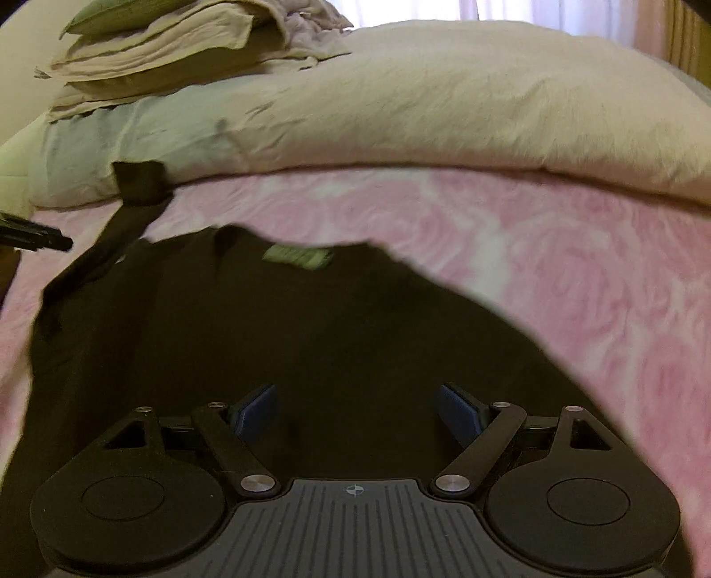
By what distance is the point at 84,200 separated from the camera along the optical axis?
474 mm

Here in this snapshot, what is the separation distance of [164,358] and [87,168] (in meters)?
0.502

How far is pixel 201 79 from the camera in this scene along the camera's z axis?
0.434m

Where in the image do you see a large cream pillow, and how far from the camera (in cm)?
[444, 103], 28.1 cm

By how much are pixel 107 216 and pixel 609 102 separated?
72.3 centimetres

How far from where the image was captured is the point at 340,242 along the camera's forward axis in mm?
279

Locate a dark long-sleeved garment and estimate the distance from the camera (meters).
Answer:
[312, 338], 0.231 meters

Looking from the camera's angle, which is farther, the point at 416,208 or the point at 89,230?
the point at 89,230

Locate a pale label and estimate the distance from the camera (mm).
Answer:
[297, 257], 274 mm

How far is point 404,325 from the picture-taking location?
8.71 inches

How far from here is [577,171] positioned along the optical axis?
268mm

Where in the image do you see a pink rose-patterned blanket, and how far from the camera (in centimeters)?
(555,276), 22.5 centimeters

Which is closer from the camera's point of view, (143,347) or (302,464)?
(302,464)

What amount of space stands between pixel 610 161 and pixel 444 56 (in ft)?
0.713

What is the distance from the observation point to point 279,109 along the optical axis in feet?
1.083

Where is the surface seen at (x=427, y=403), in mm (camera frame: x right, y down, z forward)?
(42, 56, 189)

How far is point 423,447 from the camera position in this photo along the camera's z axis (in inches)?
6.79

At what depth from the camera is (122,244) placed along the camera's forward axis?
1.190 ft

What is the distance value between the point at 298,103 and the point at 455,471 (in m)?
0.375

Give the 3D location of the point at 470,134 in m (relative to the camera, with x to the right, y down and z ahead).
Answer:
(0.113, -0.167, 0.283)

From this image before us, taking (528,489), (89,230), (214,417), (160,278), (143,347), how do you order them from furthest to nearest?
(89,230) → (160,278) → (143,347) → (214,417) → (528,489)
